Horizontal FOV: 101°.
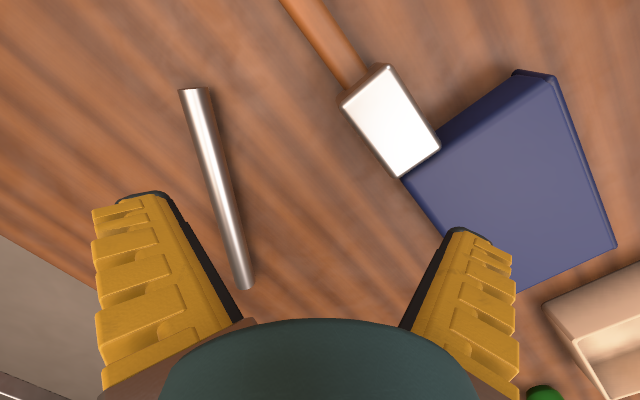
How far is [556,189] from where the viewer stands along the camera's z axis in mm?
248

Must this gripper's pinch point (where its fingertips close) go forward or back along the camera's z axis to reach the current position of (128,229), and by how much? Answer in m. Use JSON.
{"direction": "back", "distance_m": 0.036}

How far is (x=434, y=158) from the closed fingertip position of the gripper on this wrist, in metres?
0.167

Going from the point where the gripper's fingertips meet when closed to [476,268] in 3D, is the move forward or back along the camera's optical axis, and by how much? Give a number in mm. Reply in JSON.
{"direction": "back", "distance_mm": 28}

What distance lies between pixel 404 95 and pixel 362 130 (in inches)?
1.61

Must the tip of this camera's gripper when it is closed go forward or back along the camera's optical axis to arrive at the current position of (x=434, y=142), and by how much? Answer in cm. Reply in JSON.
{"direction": "forward", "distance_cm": 10.7}

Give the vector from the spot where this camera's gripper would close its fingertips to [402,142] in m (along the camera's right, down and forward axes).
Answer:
(0.073, -0.066, 0.106)

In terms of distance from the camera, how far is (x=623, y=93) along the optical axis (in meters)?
0.255

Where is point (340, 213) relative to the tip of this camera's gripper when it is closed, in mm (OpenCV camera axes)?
(28, -1, 200)

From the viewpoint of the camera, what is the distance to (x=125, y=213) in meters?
0.086

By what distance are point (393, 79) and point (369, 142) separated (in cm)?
5.1

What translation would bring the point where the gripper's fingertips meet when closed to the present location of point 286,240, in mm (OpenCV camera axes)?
(-39, 34, 218)

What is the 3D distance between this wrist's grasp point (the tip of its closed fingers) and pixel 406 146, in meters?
0.147

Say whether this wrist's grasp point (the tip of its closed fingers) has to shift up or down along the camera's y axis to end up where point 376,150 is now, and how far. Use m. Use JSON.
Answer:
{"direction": "up", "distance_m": 0.059}

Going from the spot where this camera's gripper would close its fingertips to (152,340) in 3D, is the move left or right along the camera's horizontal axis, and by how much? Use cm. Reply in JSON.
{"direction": "left", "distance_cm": 3.3}

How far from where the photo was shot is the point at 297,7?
20.0cm

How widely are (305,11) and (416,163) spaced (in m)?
0.151

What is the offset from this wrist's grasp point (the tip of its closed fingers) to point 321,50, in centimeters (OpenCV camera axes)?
(0.4, -13.9, 9.8)

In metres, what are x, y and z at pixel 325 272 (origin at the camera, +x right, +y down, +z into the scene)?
(0.008, 0.099, 0.361)

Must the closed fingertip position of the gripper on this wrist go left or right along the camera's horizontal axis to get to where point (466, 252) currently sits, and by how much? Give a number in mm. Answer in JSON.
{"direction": "right", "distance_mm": 57}
